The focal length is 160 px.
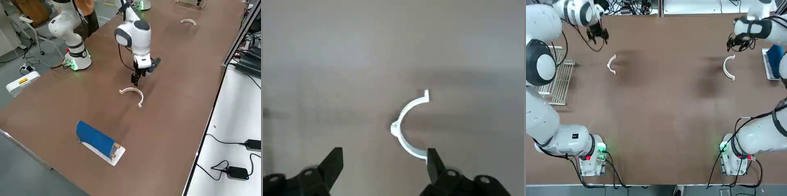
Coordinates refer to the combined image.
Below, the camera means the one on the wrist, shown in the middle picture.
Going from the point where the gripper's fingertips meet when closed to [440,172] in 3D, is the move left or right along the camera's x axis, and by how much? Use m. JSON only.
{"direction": "right", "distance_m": 0.039}

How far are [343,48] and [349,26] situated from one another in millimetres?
41

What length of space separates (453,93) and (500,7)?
161 millimetres

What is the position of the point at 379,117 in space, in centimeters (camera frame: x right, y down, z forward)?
(-3.0, 3.5, 31.8)

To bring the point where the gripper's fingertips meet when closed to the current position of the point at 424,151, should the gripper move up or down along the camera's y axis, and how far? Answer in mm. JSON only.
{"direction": "down", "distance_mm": 55}

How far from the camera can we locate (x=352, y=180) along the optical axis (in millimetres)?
354

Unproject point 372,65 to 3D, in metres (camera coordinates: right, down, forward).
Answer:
(-0.041, -0.065, 0.298)

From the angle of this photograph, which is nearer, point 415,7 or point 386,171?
point 415,7

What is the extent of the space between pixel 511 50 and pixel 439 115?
16.8 centimetres

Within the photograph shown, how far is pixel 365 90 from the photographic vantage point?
0.309 metres

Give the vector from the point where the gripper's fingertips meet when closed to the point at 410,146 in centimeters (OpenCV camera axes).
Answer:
(4.1, 4.5, 16.8)

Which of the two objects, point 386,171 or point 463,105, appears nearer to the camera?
point 463,105

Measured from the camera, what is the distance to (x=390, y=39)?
0.286 metres

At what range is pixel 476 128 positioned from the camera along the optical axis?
1.008ft

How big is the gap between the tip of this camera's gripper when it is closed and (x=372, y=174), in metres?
0.225

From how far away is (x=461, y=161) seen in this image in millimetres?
323

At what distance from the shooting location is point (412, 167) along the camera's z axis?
13.20 inches

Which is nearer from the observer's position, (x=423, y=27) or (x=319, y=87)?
(x=423, y=27)

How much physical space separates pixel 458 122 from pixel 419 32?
7.22 inches

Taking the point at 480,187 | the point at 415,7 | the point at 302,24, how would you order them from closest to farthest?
1. the point at 480,187
2. the point at 415,7
3. the point at 302,24

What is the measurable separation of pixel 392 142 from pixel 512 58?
0.272 m

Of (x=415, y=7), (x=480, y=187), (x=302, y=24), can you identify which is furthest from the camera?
(x=302, y=24)

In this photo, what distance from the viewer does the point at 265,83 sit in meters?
0.323

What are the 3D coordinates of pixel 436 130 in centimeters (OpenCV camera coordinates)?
(8.4, 5.9, 31.4)

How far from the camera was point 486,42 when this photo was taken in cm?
27.5

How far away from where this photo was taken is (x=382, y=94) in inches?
12.13

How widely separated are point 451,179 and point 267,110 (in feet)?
1.277
